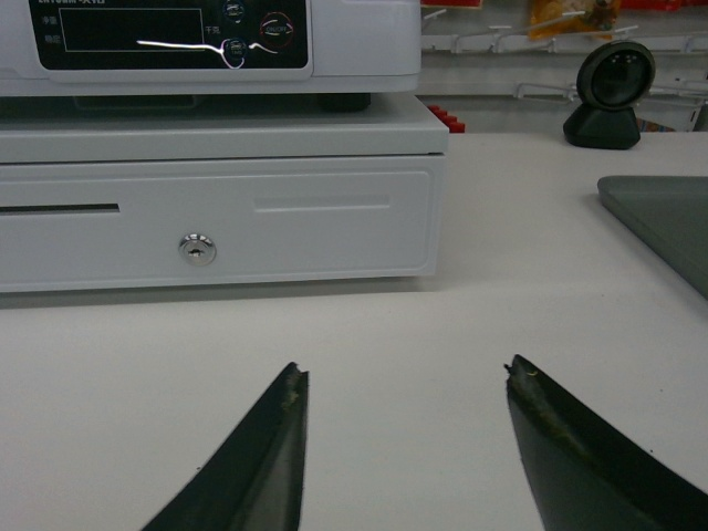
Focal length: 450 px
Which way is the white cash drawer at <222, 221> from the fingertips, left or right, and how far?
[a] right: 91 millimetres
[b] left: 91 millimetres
b
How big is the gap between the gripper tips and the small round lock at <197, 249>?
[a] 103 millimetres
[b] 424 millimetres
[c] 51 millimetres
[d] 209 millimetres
d
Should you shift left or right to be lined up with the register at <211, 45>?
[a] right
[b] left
b
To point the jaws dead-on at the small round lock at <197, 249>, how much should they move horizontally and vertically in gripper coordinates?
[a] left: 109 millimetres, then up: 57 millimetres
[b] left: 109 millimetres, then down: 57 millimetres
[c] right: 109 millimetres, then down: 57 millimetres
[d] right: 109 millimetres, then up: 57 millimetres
b
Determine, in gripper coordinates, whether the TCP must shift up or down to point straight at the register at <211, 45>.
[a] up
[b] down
a
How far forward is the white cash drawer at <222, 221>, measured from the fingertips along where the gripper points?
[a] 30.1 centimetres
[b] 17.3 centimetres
b
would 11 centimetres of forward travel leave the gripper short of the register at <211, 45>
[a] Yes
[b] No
a
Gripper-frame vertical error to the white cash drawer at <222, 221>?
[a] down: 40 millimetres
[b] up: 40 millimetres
a
